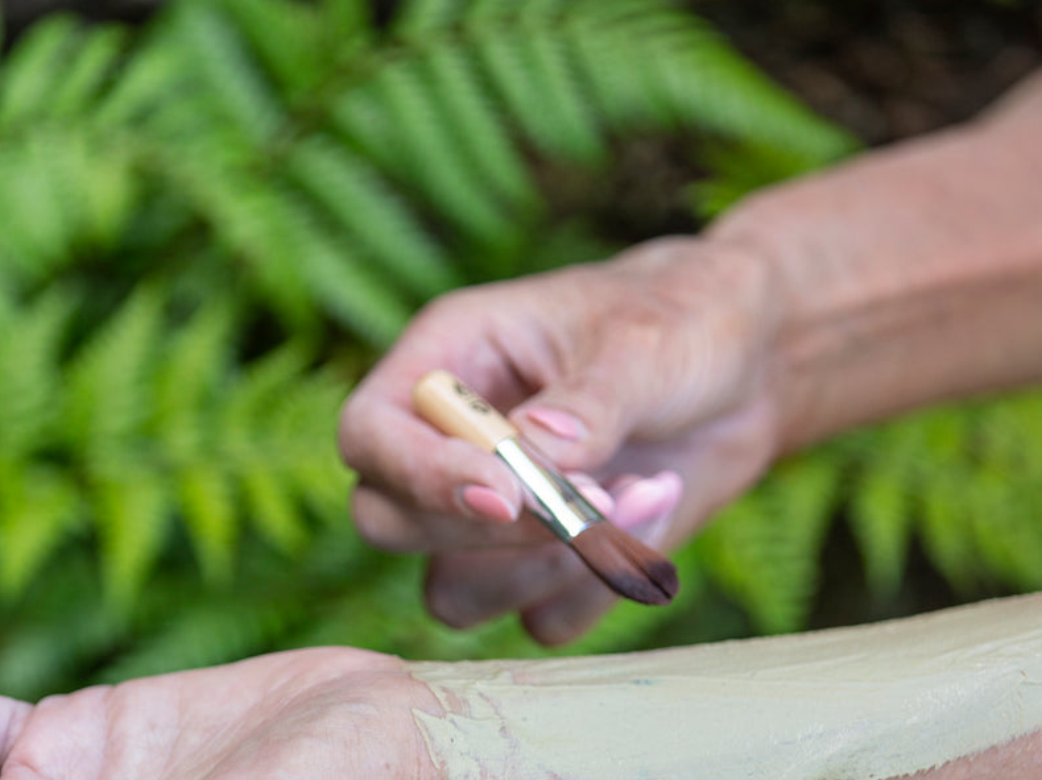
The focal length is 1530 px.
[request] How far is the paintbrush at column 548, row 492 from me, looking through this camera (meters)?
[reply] 0.348 meters
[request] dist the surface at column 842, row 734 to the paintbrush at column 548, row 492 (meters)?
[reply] 0.083 meters
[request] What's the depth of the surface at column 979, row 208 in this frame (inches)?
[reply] 18.6 inches
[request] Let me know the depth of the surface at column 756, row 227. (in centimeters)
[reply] 45.5 centimeters
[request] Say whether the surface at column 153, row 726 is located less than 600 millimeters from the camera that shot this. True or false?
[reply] true
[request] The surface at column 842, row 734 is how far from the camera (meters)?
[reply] 0.332 meters
